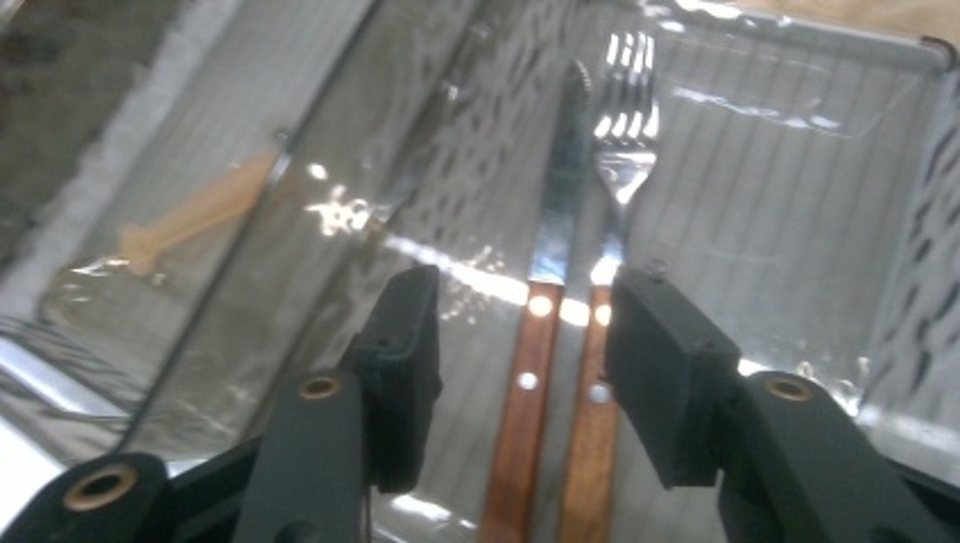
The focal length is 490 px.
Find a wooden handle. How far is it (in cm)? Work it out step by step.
Position in the image: (517, 458)
Endpoints: (503, 411), (544, 417)
Size in the image = √((544 − 503)² + (417 − 411)²) = 41 px
True size ≈ 1.4 cm
Distance from the camera = focal length × true size / size in the image = 490 × 1.4 / 41 = 16.7 cm
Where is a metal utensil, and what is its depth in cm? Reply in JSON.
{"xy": [628, 111], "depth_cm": 20.9}
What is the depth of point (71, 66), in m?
0.216
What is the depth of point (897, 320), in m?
0.157
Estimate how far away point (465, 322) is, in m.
0.195
